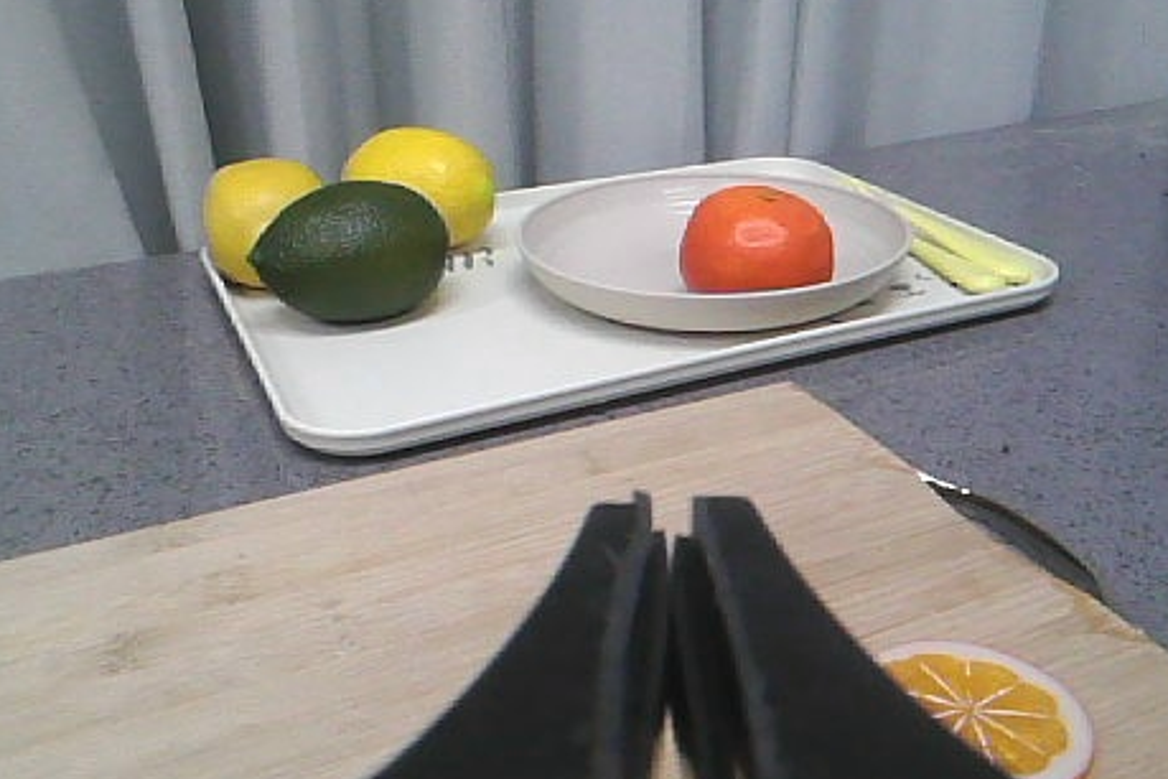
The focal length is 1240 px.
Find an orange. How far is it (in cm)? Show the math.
Pixel: (754, 235)
Edge pixels: (683, 238), (833, 238)
Apparent span = 833 - 683 = 150 px
Real span: about 6.8 cm
Distance = focal length * real span / apparent span = 1240 * 6.8 / 150 = 56.2 cm
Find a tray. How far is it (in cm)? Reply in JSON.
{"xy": [494, 355], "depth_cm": 55.2}
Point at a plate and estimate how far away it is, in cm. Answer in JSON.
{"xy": [601, 245], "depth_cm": 68.8}
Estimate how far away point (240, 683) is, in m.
0.33
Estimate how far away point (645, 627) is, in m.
0.10
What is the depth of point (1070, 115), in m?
0.97
